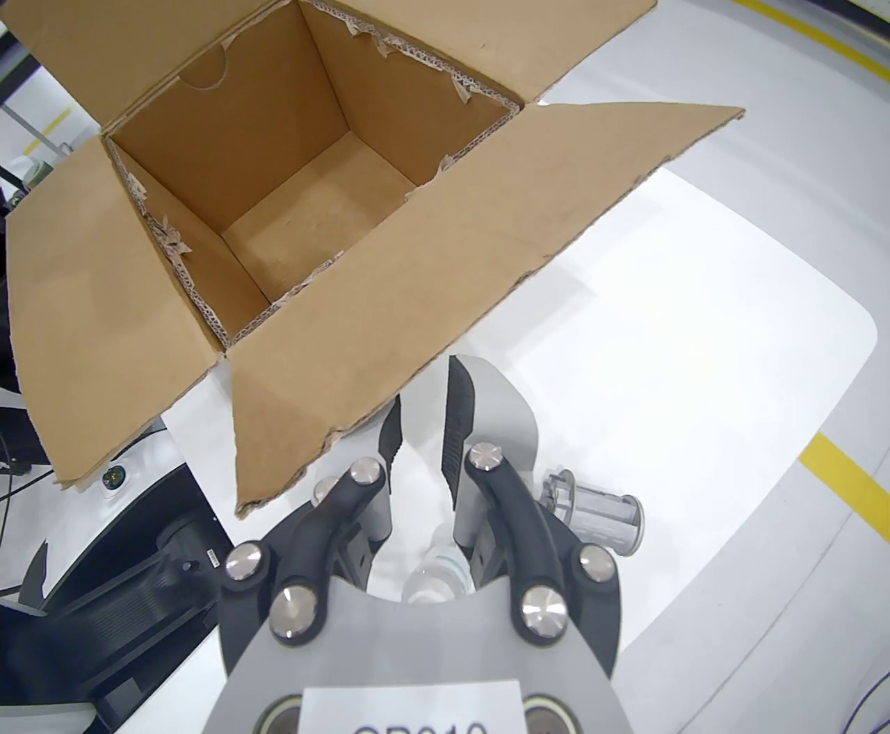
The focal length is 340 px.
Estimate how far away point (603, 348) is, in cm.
30.5
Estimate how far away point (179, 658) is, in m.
0.610
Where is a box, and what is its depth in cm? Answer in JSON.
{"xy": [304, 192], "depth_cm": 42.0}
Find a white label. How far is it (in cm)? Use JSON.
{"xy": [455, 707], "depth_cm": 4.9}
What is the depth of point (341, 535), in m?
0.079
